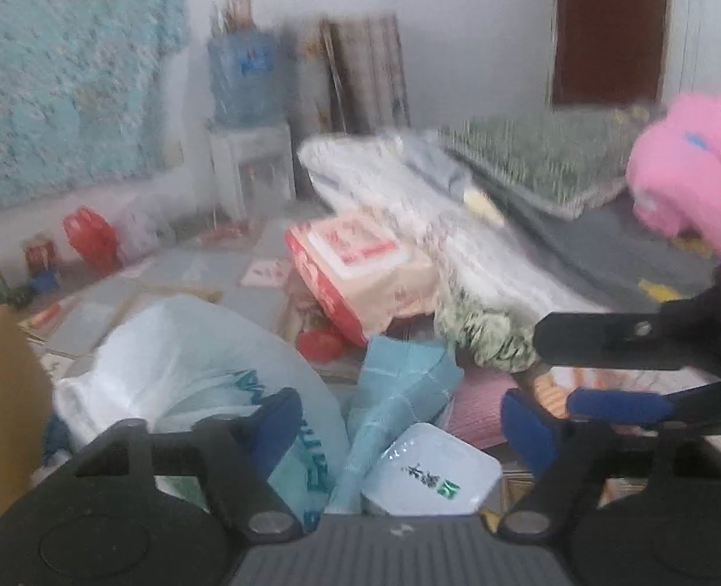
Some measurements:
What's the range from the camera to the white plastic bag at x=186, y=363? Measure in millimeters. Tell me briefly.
Roughly 237 mm.

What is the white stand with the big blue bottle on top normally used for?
Dispensing drinking water

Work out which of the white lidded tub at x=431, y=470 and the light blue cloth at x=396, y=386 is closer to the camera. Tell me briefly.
The white lidded tub is closest.

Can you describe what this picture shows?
A cluttered room seen past a black gripper, with plastic bags, a light blue cloth, a red-and-white pack, a white container and piled fabrics in front of a water dispenser by the wall.

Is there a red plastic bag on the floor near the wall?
Yes, there is a red plastic bag near the wall on the left.

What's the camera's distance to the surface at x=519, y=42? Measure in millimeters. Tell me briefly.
Around 2159 mm.

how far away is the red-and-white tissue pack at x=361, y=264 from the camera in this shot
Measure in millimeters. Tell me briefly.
The camera is 403 mm from the red-and-white tissue pack at x=361, y=264.

